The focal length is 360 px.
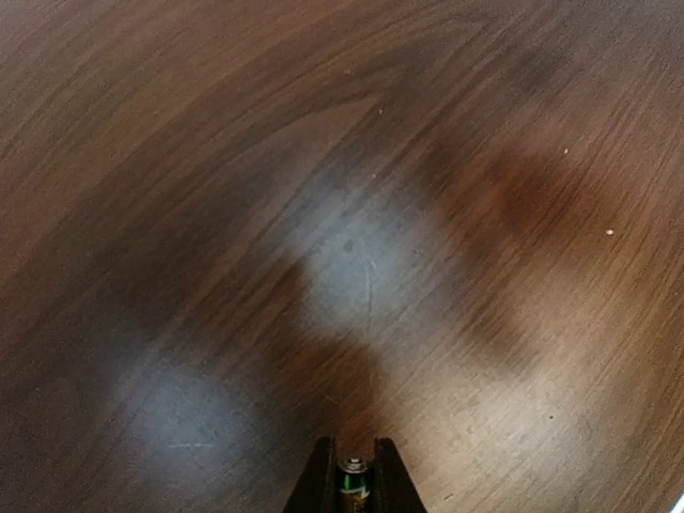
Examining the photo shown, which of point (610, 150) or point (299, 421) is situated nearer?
point (299, 421)

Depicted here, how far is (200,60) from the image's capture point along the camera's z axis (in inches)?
5.64

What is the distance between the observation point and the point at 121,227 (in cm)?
13.0

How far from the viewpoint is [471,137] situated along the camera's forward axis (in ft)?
0.46

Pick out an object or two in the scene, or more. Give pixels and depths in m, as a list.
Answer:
- battery (353, 480): 0.078 m

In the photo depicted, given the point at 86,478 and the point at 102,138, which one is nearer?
the point at 86,478

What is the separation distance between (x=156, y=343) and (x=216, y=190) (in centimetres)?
6.4

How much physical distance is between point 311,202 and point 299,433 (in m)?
0.09

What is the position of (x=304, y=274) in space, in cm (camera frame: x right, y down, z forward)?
(-1.7, 0.2, 12.9)

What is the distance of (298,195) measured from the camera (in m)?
0.13

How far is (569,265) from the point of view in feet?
0.43

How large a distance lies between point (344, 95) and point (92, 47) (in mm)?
160

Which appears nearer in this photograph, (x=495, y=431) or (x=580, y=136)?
(x=495, y=431)

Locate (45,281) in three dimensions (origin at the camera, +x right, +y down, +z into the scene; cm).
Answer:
(-14.1, 0.7, 12.5)

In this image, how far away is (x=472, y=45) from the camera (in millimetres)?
148

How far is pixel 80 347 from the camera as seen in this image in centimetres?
12.1

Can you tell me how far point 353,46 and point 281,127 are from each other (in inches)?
2.15

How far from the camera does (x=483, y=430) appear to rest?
0.397ft
